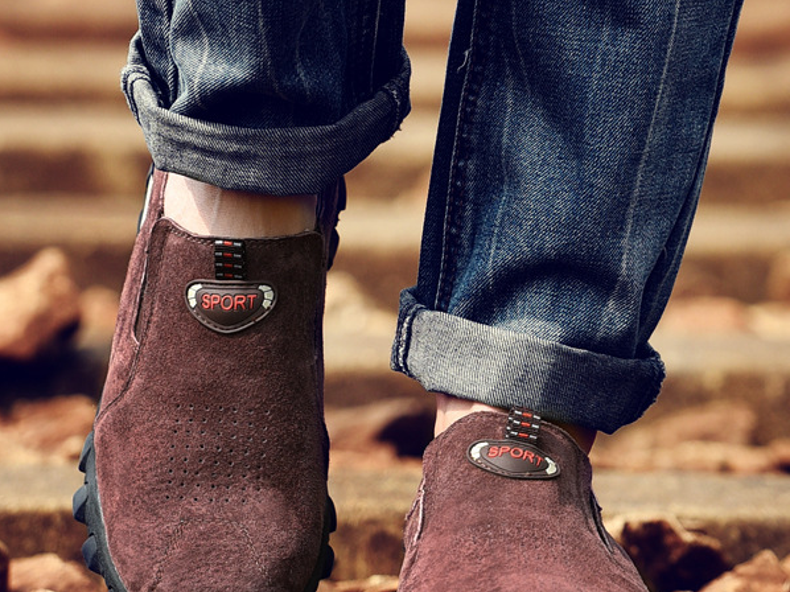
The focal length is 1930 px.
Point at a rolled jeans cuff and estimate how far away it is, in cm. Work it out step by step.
Position in the image: (264, 146)
Endpoints: (143, 132), (386, 140)
Span in the image = √((386 - 143)² + (140 - 132)²) = 243 px
True span ≈ 10.8 cm
Distance = focal length × true span / span in the image = 1930 × 10.8 / 243 = 85.8 cm
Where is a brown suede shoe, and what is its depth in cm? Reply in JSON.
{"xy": [212, 440], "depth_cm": 88.0}
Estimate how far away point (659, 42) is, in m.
0.865
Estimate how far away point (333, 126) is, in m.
0.862
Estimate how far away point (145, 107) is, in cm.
86.4
